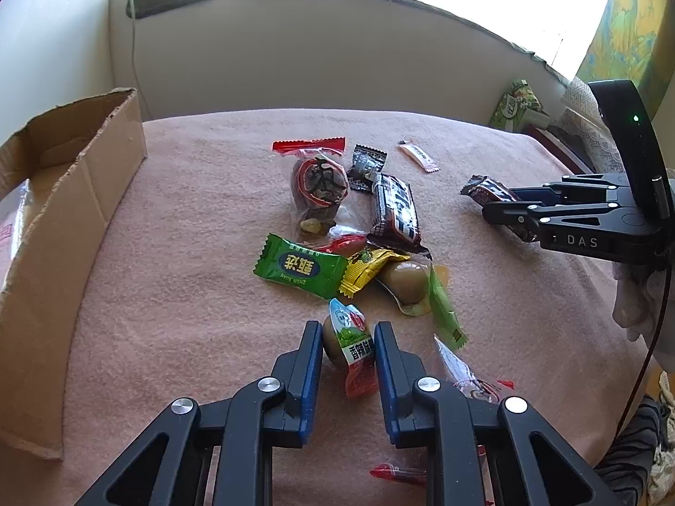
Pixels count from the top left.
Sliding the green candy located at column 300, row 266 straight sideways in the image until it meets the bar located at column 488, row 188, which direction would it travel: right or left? Right
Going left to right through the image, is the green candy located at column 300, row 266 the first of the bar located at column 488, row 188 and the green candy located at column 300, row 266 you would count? Yes
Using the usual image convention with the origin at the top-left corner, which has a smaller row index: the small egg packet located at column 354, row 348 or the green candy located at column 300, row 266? The green candy
